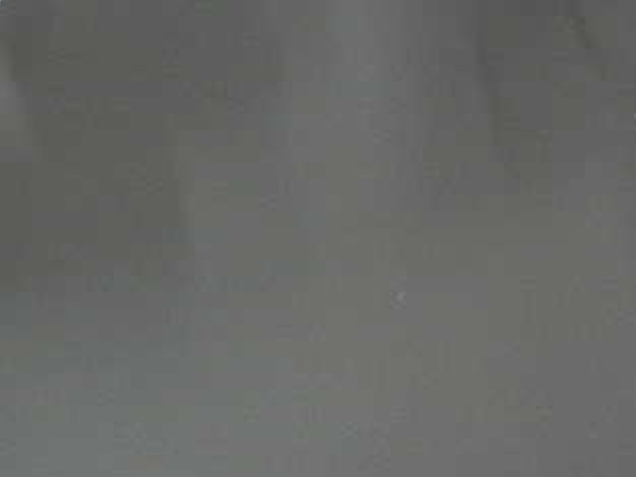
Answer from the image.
### I want to know how far the surface at (616, 325) is from the camera.
A. 13.6 inches
B. 27.7 inches
A.

### Estimate how far from the lens the surface at (380, 411) is.
A. 14.0 inches
B. 29.5 inches
C. 62.0 inches
A.

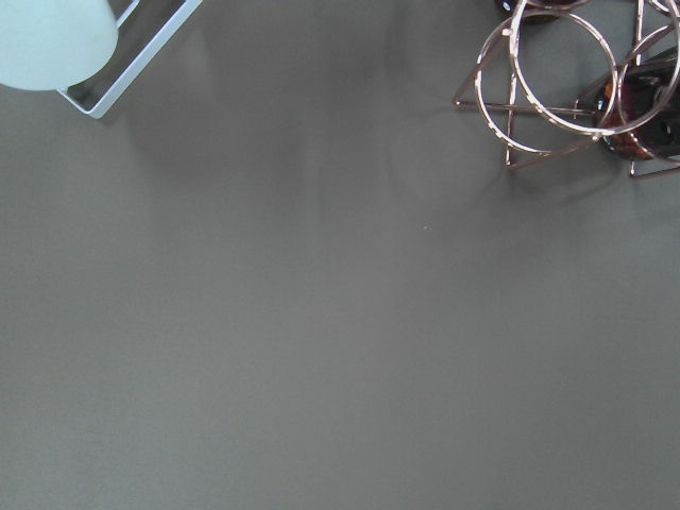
### I want to know how far the surface at (497, 459) is from the camera.
A. 1.7 inches
B. 7.1 inches
C. 14.5 inches
D. 3.5 inches
C.

### Estimate how far from the lens the surface at (405, 323) is.
A. 25.5 inches
B. 14.4 inches
B.

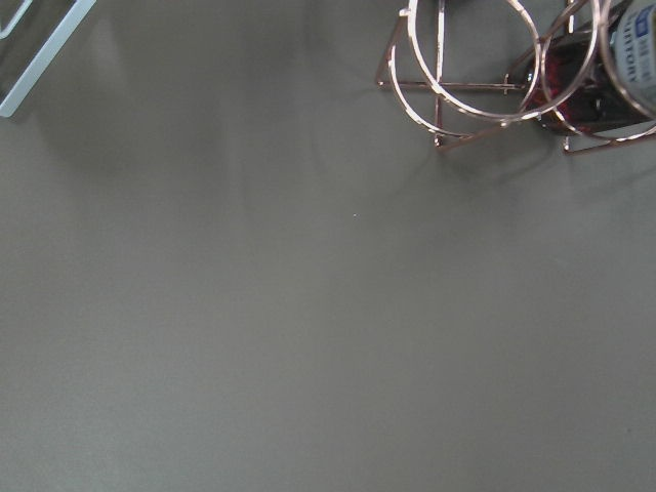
### I want to know how far the surface at (147, 158) is from the camera.
A. 8.3 inches
B. 13.2 inches
C. 21.1 inches
D. 33.7 inches
B.

### Estimate how far from the lens the surface at (254, 314) is.
A. 8.7 inches
B. 21.2 inches
C. 33.3 inches
D. 13.6 inches
D.

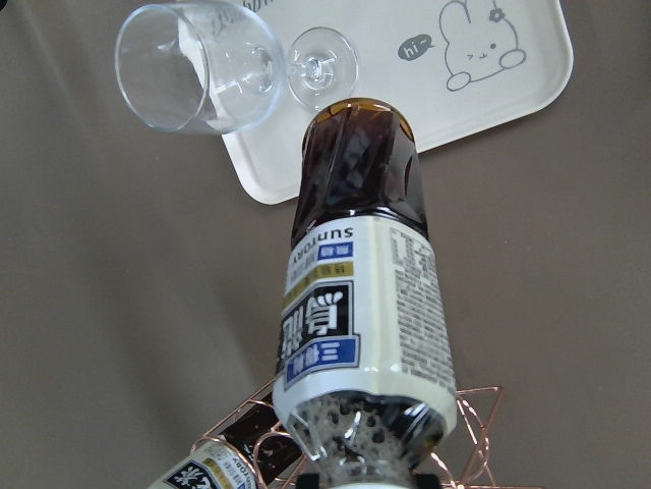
### I want to know how far the surface at (60, 336) is from the camera.
A. 14.9 inches
B. 28.6 inches
C. 105.5 inches
D. 54.9 inches
B.

### Estimate how far from the lens the surface at (531, 331) is.
A. 31.1 inches
B. 60.3 inches
C. 16.1 inches
D. 8.3 inches
C.

